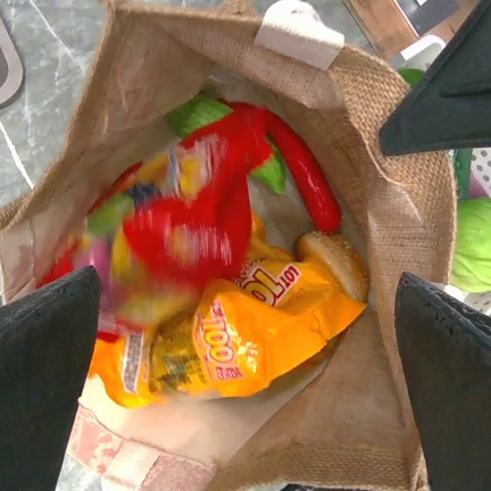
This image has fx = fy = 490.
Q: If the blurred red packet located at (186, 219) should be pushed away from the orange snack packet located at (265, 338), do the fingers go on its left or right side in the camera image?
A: right
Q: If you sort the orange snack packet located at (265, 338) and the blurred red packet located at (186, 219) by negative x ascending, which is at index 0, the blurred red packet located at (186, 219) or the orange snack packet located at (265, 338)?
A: the orange snack packet
